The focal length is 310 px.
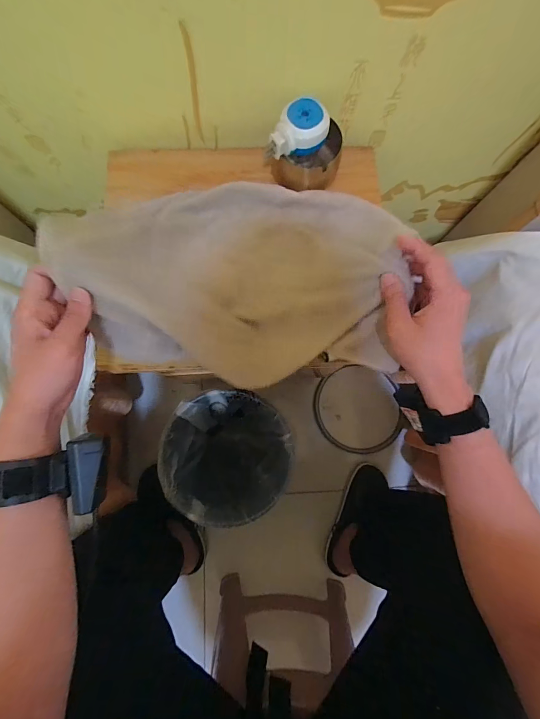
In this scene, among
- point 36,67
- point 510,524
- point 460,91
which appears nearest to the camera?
point 510,524

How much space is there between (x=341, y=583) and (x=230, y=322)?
756mm

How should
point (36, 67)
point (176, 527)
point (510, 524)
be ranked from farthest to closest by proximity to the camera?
point (176, 527)
point (36, 67)
point (510, 524)

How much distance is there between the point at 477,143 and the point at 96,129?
58.6 centimetres

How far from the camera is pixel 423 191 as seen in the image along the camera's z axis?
59.9 centimetres

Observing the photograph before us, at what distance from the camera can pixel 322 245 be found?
16.87 inches

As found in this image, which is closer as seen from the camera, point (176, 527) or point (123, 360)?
point (123, 360)

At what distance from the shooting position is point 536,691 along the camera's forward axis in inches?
9.48

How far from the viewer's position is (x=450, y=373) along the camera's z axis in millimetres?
294

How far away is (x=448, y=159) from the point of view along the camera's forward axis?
1.749ft

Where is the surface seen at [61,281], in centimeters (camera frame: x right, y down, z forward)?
(-18.9, -7.1, 28.4)

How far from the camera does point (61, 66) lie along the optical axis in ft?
1.25

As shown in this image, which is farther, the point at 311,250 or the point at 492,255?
the point at 492,255

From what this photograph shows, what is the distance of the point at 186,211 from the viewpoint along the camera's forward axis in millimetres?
422

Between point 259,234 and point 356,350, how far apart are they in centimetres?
21.3

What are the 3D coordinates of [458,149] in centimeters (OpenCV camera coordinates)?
(31.1, -34.6, 51.6)

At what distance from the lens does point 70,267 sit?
0.28 metres

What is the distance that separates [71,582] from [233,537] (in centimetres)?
59.2

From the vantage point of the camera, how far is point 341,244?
42.2 centimetres

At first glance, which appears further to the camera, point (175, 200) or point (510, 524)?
point (175, 200)

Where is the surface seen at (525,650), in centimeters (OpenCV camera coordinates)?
(20.7, 23.6, 25.3)

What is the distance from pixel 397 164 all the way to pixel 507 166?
7.11 inches

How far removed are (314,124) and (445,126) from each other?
262 mm
